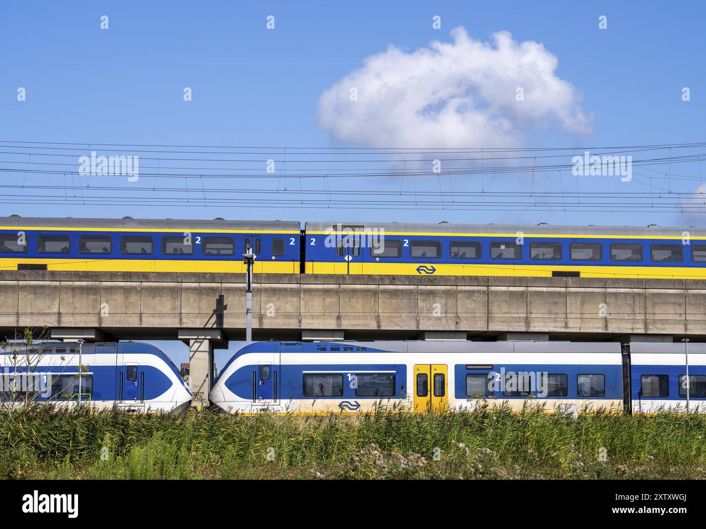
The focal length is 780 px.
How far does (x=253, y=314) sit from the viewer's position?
1329 inches

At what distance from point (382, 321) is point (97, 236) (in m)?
13.7

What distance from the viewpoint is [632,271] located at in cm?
3720

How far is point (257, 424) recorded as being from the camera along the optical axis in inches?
677

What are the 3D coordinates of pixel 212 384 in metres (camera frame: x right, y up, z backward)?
(-4.71, -4.05, -26.20)

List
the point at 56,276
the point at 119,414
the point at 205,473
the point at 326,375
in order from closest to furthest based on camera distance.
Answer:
the point at 205,473, the point at 119,414, the point at 326,375, the point at 56,276

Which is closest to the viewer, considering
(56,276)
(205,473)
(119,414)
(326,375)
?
(205,473)

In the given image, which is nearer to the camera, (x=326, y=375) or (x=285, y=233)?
(x=326, y=375)

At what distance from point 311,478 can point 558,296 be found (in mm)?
22889

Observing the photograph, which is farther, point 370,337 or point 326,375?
point 370,337

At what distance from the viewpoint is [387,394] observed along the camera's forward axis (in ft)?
82.8

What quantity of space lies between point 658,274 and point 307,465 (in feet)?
89.1

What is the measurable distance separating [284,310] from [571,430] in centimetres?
1820

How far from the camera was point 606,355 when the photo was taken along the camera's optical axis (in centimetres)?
2628

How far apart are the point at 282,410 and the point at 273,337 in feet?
45.2

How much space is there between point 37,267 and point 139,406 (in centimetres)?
1407

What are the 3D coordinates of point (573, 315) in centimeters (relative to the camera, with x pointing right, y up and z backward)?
(978, -224, -3448)

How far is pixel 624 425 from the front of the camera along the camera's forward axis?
1813cm

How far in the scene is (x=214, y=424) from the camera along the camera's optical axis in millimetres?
17146

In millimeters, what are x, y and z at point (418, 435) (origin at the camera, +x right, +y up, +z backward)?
(1408, -3681, -16794)

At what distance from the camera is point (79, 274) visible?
109 feet

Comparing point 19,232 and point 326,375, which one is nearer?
point 326,375
